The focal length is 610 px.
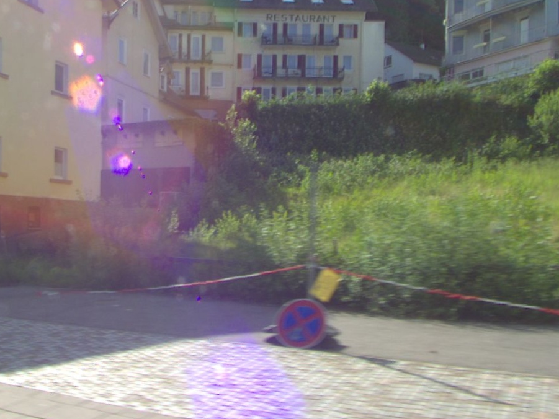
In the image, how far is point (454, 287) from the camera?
10334 millimetres

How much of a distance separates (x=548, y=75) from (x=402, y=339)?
3362cm

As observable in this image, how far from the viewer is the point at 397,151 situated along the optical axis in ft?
126

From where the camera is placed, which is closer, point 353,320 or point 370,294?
point 353,320

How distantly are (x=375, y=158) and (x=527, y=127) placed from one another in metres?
8.26

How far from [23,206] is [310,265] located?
1594 cm

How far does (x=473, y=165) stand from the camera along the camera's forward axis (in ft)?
113

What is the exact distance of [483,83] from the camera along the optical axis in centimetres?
4515

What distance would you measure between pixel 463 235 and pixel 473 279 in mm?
731

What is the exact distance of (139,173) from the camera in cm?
3904

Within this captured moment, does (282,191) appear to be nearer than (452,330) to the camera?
No

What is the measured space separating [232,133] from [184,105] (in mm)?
14733

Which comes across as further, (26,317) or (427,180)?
(427,180)

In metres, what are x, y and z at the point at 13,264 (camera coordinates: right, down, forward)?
(-6.86, 1.36, 14.88)

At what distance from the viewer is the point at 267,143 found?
3965 centimetres

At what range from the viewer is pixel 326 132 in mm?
39330

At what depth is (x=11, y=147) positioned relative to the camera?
74.9 ft

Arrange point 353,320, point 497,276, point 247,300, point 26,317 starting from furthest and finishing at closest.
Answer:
point 247,300, point 497,276, point 353,320, point 26,317

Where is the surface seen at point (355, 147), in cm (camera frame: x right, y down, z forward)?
(443, -365, 3892)

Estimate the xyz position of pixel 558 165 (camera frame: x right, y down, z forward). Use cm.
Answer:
(1189, -181, 2957)

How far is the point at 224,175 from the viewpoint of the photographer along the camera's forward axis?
29374mm

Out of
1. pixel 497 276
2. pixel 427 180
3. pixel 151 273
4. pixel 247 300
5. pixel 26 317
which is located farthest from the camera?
pixel 427 180

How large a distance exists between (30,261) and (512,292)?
41.5 ft
